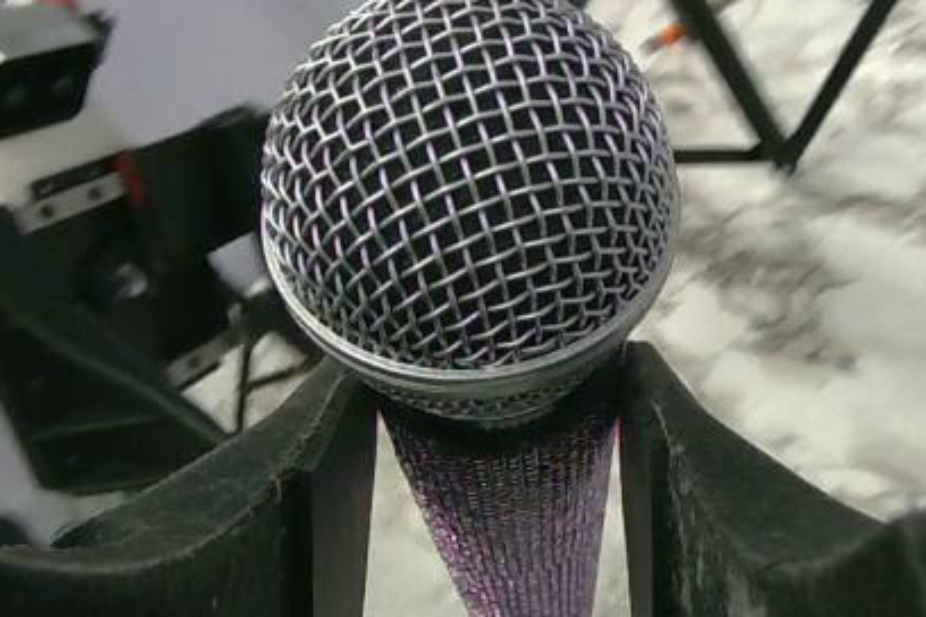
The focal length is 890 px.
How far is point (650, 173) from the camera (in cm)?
10.2
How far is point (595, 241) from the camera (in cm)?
9.7
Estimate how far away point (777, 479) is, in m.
0.086
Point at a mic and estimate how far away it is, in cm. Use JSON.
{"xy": [473, 200], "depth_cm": 9.3}
